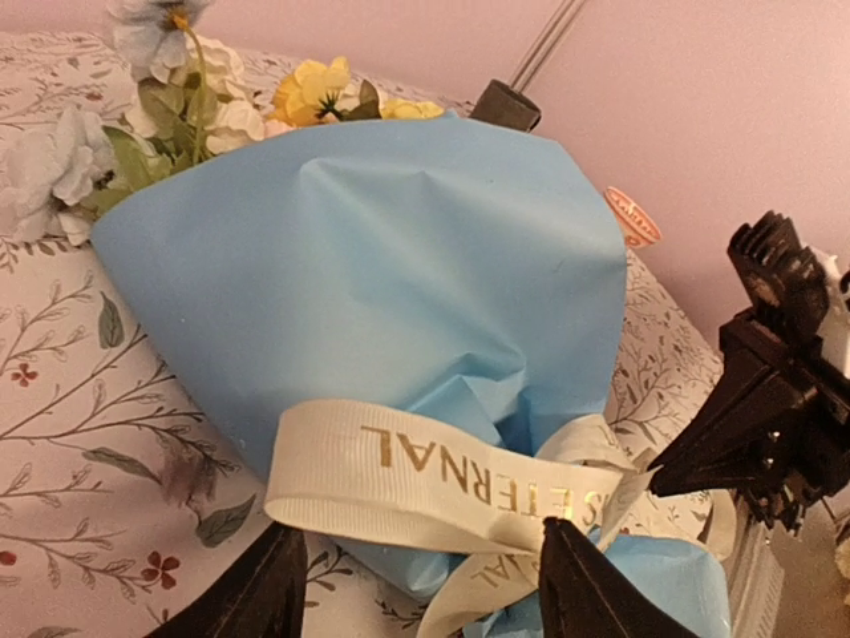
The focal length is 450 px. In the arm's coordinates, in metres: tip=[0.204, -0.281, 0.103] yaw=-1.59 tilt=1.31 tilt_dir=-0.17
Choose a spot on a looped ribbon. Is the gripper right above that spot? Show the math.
Looped ribbon: pixel (367, 472)
Spot straight below the gripper: (421, 542)
Gap right in the image ≈ -0.016 m
Gap up in the image ≈ 0.012 m
Image right, in the arm's axes = (cos(yaw), sin(yaw)) = (cos(-1.59), sin(-1.59)) = (-0.019, -1.000)
Image up, in the arm's axes = (-sin(yaw), cos(yaw)) = (1.000, -0.019)
Move = gap right × image right + gap up × image up = -0.016 × (-0.019, -1.000) + 0.012 × (1.000, -0.019) = (0.012, 0.016) m
New position = tip + move = (0.204, -0.281) + (0.012, 0.016) = (0.216, -0.265) m
Distance to move = √(0.012² + 0.016²) = 0.02000 m
Lined up (within 0.02 m)? 0.02000 ≥ 0.02, so no
